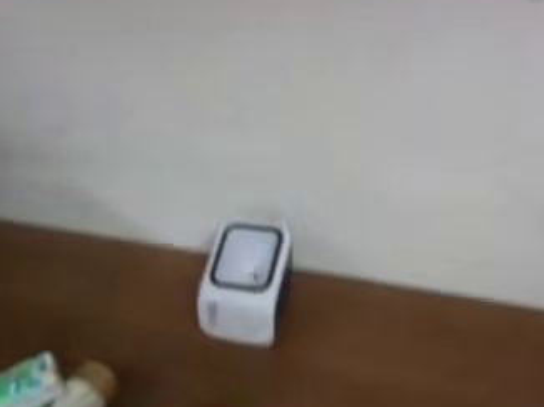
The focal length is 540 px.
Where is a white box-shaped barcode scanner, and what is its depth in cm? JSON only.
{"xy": [247, 269], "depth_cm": 60.8}
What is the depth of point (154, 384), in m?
0.599
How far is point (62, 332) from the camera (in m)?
0.679
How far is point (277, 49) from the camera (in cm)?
52.3
